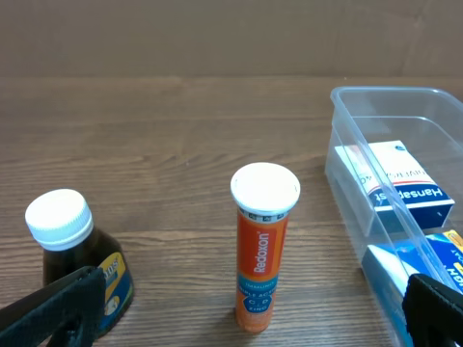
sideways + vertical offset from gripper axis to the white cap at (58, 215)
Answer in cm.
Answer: Left by 10.4 cm, down by 2.0 cm
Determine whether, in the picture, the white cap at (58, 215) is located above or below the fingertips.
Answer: Above
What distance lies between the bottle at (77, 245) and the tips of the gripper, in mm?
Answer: About 127 mm
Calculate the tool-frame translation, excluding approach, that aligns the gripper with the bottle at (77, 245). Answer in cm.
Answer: Left by 9.9 cm, down by 4.1 cm
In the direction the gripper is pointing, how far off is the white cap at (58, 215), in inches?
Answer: About 2.7 in
